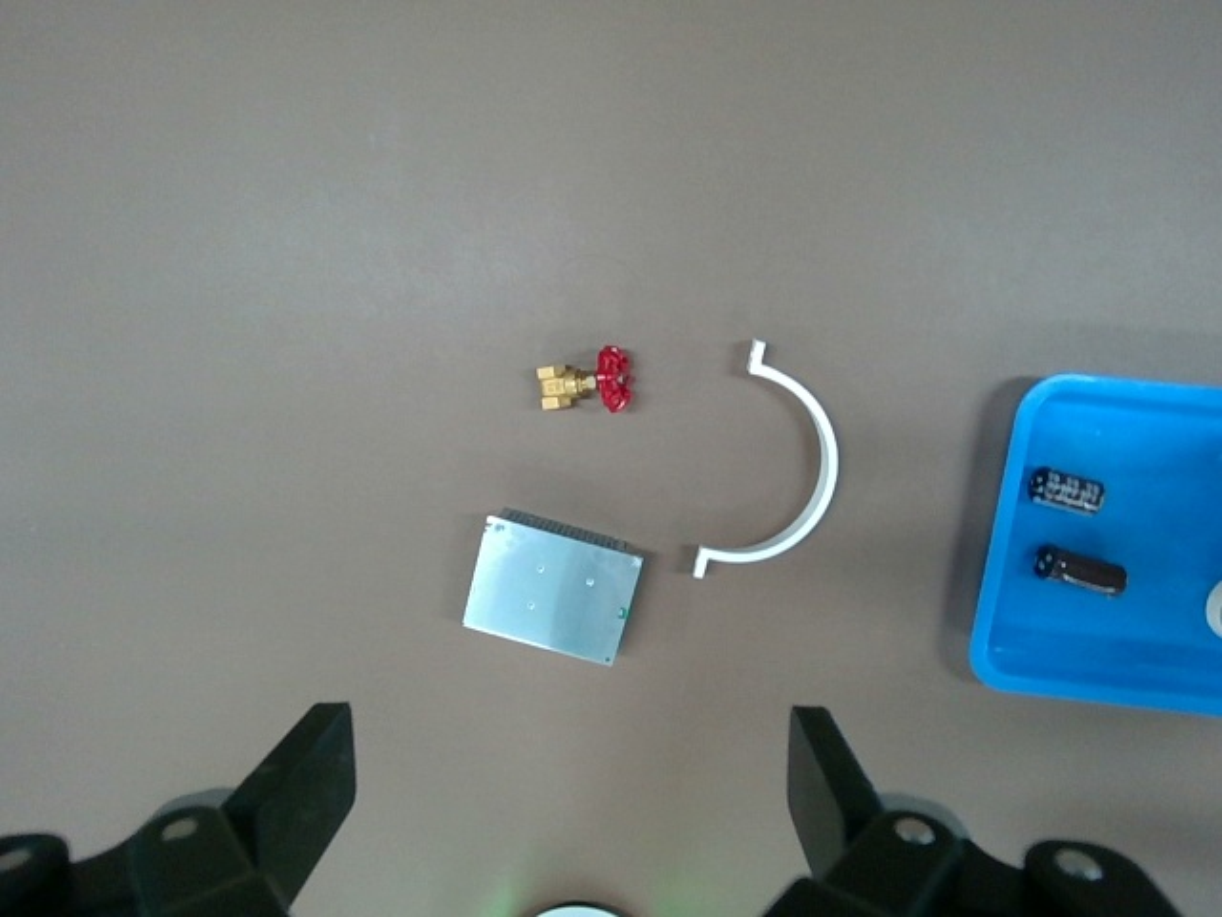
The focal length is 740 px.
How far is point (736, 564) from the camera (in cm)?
63.3
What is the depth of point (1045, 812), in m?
0.66
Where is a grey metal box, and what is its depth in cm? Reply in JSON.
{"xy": [554, 583], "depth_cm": 60.5}
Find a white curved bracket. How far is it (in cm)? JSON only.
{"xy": [829, 469], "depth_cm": 59.3}
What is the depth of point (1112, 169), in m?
0.56
